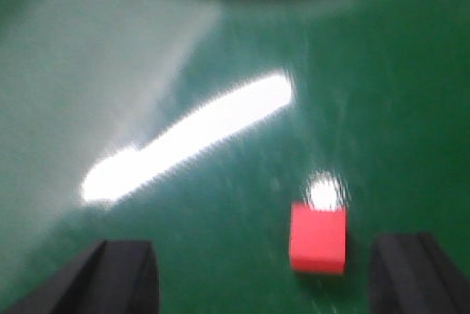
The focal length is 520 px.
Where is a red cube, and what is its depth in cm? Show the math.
Position in the image: (318, 229)
Edge pixels: (316, 272), (320, 210)
Size in the image = √((320 - 316)² + (272 - 210)²) = 62 px
Physical size ≈ 4.0 cm
Distance from the camera = focal length × physical size / size in the image = 520 × 4.0 / 62 = 33.5 cm
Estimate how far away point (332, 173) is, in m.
0.39
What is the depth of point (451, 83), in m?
0.42
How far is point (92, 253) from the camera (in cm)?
10.8
